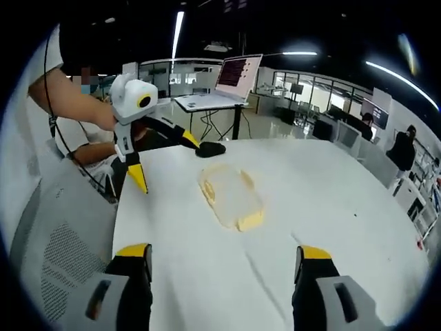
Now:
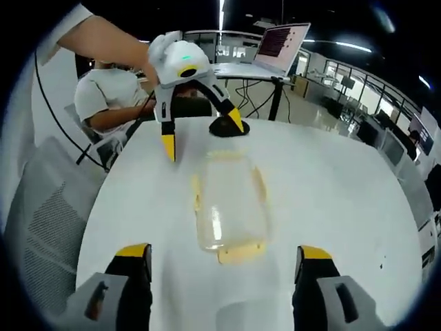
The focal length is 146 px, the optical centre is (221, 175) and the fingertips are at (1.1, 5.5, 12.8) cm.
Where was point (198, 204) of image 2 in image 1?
[213, 200]
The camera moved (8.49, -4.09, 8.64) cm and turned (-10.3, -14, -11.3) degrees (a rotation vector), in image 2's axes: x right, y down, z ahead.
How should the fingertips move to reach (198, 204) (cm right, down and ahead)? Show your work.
In image 1: (213, 200)
Lens distortion: small
Corrected for the turn = (213, 200) rotated by (10.3, 14, 11.3) degrees = (247, 175)
Parallax in x = 247 - 198 = 49 px
Pixels from centre = 247 - 221 = 26 px
Depth = (focal length * move right - pixels from centre * move ahead) / parallax = (146 * 8.49 - 26 * 8.64) / 49 = (1239.54 - 224.64) / 49 = 1014.9 / 49 = 20.7 cm
Right of the camera = (x - centre x) * depth / focal length = (198 - 221) * 20.7 / 146 = -3.3 cm
Down from the camera = (y - centre y) * depth / focal length = (204 - 175) * 20.7 / 146 = 4.1 cm
From the fingertips = (right, down, depth) - fingertips = (-3.3, 4.1, 20.7) - (1.1, 5.5, 12.8) = (-4.4, -1.4, 7.9) cm
Between the fingers? no
